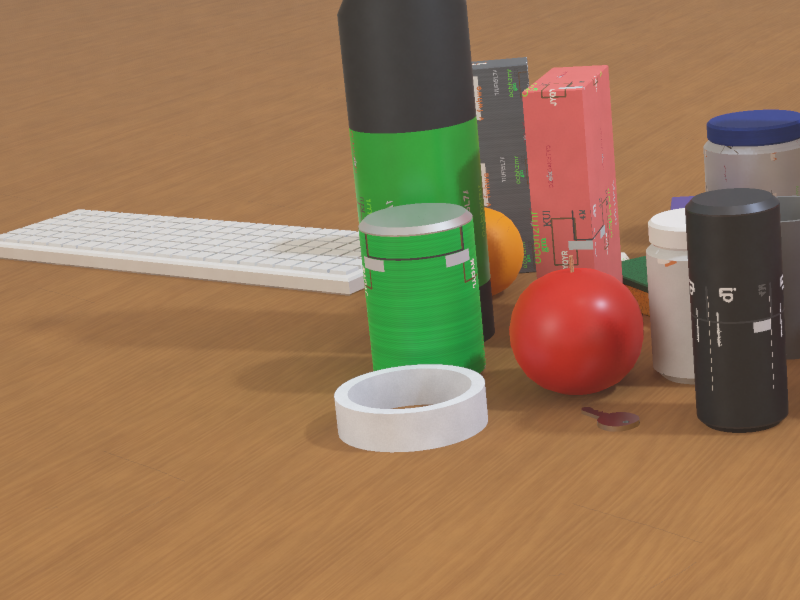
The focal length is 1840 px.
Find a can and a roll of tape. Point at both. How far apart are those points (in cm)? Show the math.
Can: pixel (737, 309), depth ≈ 103.4 cm
Roll of tape: pixel (411, 422), depth ≈ 107.6 cm
Difference in the image plane ≈ 19.5 cm
Depth difference = 107.6 − 103.4 = 4.2 cm
Straight-line distance = √(difference in the image plane² + depth difference²) = √(19.5² + 4.2²) = 19.9 cm
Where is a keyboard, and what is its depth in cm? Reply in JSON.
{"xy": [195, 250], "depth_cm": 155.7}
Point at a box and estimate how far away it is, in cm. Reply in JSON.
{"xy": [572, 170], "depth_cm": 120.8}
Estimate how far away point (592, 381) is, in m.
1.122
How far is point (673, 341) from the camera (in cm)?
114.0
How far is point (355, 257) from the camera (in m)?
1.478
